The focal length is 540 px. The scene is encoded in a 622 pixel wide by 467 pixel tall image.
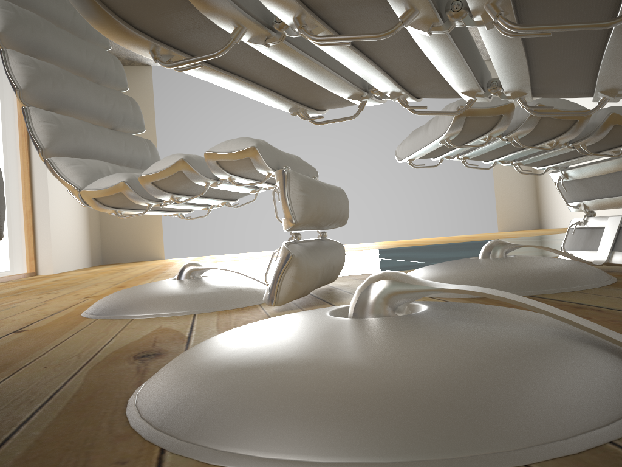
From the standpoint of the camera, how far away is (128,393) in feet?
1.93

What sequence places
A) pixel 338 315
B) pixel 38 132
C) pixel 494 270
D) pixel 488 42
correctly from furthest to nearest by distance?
pixel 38 132 → pixel 494 270 → pixel 338 315 → pixel 488 42

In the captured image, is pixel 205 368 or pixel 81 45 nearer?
pixel 205 368

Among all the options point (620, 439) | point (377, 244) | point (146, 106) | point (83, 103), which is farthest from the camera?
point (146, 106)

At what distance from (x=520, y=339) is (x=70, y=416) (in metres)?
0.43

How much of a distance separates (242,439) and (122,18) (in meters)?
0.37

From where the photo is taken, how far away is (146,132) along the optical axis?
266 inches

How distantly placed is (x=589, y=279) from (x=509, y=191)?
686cm

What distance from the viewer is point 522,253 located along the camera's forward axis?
2.49 m

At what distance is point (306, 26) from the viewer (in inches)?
18.1

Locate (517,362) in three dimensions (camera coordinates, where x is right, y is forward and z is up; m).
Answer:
(0.17, 0.43, -0.12)

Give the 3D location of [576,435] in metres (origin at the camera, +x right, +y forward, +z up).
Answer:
(0.18, 0.37, -0.15)

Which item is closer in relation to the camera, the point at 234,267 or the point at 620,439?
the point at 620,439

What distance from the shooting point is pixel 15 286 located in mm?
2995

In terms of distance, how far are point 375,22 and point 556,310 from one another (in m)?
0.33

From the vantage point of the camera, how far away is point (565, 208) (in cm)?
713

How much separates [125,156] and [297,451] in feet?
4.49

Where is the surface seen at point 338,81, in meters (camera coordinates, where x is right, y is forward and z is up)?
(0.03, 0.68, 0.17)

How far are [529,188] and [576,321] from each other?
7757 mm

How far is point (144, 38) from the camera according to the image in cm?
50

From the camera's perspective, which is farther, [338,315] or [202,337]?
[202,337]

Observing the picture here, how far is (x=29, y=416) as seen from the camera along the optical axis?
0.53 meters

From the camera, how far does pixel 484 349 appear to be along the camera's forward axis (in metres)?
0.45
